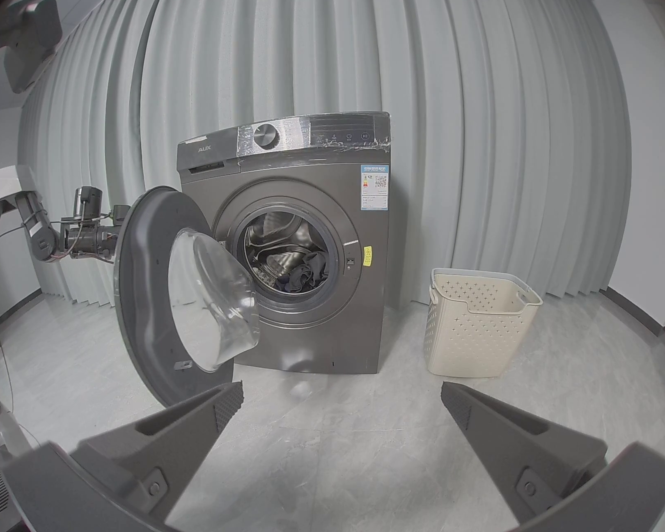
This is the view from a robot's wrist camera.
- Estimate the distance that separates the spot at pixel [271, 420] and the spot at pixel [505, 265].
A: 17 cm
B: 69 cm
C: 34 cm
D: 139 cm
- D
- What's the camera-distance offset of the spot at pixel [151, 181] beyond the spot at pixel [358, 319]?
A: 60 cm
B: 33 cm
C: 107 cm
- B
- Tell me how far into the scene the spot at pixel [362, 409] sits, measured from the camera.
A: 39 cm
B: 61 cm
- B
- how far is the spot at pixel [358, 319] from the spot at pixel [227, 97] in real life
A: 119 cm
B: 171 cm
C: 352 cm
D: 246 cm
- A
- Between the spot at pixel [151, 181] and the spot at pixel [362, 409], what's the distance?
A: 155 cm
B: 100 cm
- A
